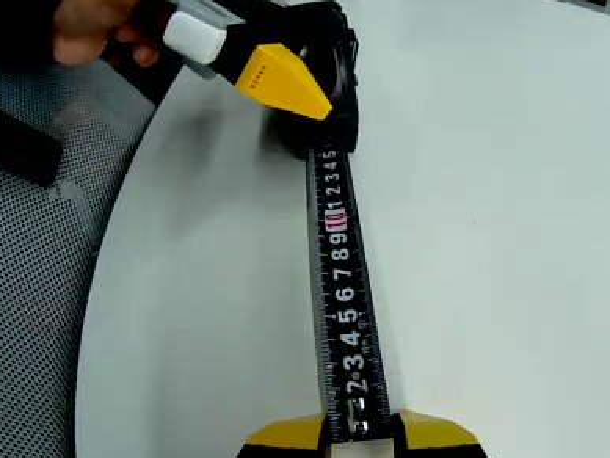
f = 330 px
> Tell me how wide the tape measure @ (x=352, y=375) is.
2.4 centimetres
